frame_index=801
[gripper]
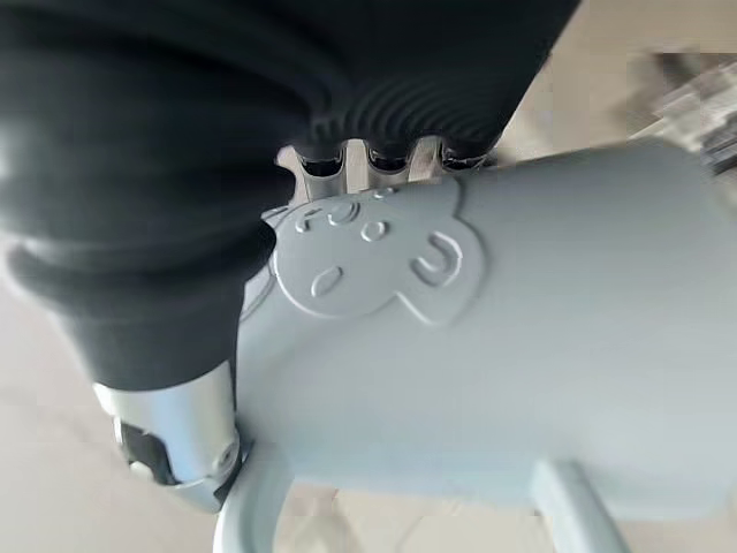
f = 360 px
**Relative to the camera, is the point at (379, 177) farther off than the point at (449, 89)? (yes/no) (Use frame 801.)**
yes

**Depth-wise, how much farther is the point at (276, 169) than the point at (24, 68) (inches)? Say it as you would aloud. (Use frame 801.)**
one inch

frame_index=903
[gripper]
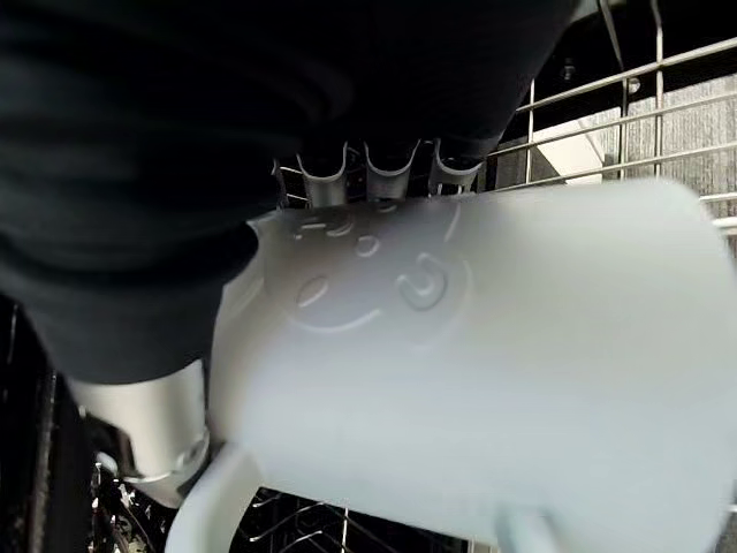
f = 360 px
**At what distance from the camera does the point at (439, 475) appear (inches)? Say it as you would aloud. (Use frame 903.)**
three inches

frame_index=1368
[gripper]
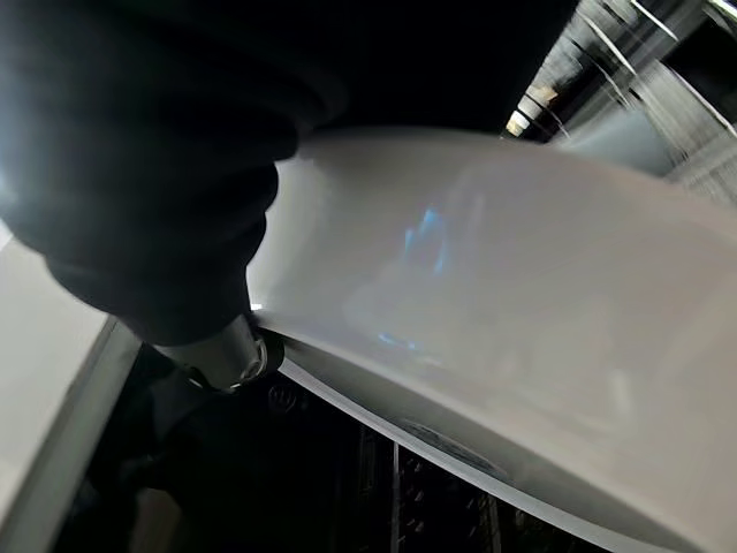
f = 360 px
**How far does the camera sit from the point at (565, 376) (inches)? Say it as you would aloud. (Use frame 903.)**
three inches

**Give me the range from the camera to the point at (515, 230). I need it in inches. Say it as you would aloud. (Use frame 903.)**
three inches

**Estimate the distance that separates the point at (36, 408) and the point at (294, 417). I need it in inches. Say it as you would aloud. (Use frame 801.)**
nineteen inches

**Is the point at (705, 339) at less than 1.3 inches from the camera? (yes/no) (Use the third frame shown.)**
no

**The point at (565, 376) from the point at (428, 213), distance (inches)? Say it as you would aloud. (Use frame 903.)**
two inches

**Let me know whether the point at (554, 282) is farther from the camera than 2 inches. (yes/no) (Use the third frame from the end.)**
yes

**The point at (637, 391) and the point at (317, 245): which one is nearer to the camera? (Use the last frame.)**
the point at (637, 391)

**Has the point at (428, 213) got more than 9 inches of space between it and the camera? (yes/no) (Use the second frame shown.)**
no

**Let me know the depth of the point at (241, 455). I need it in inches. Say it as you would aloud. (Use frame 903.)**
four inches

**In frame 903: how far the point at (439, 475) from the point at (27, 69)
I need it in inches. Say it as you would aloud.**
four inches

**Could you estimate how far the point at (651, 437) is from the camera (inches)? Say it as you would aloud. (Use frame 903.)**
three inches

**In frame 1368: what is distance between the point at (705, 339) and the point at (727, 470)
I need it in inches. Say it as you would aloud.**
one inch

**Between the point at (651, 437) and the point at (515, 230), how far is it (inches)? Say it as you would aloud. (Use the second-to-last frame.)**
two inches

